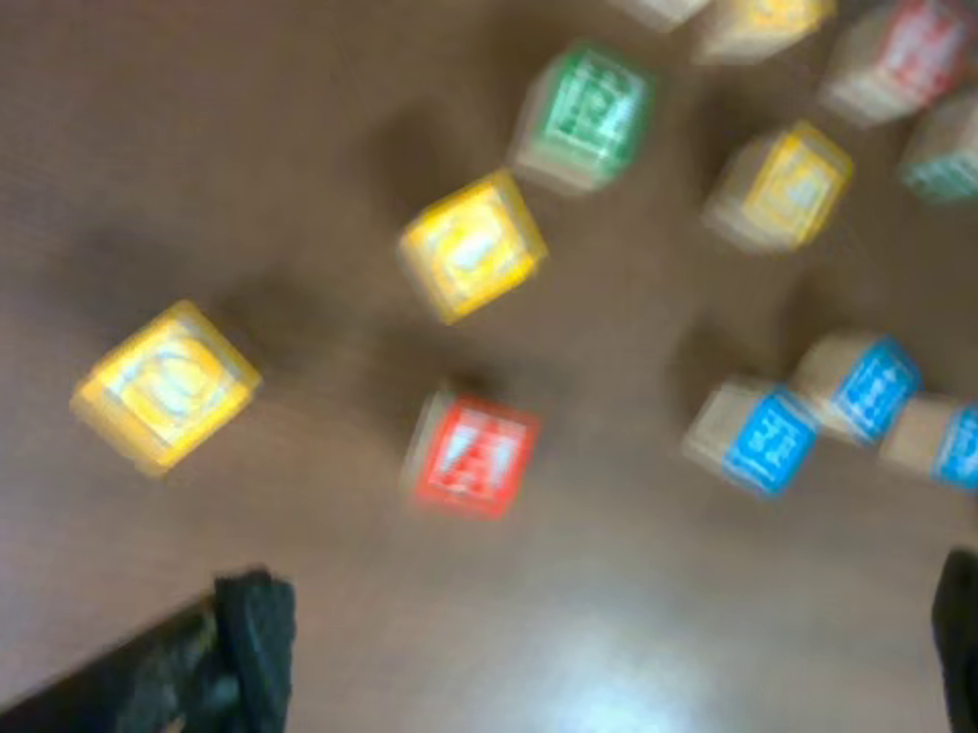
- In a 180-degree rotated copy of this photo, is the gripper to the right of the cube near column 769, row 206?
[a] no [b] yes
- [b]
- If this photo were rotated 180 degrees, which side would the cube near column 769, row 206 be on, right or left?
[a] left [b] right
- [a]
